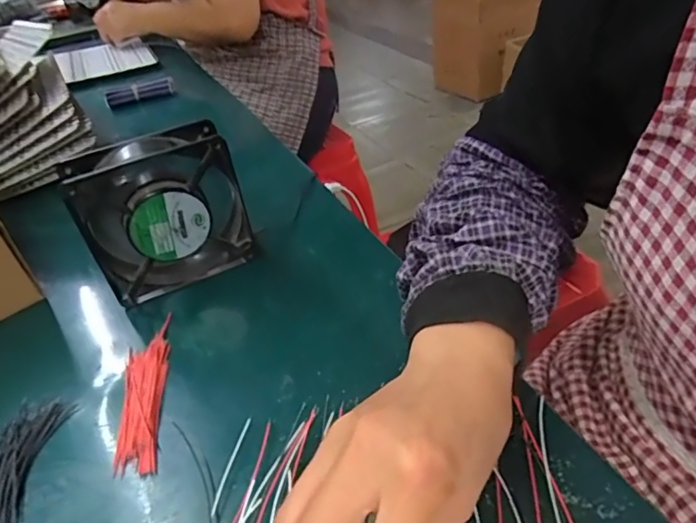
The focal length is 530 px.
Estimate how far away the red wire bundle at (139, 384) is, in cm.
35.8
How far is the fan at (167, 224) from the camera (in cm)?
42.2
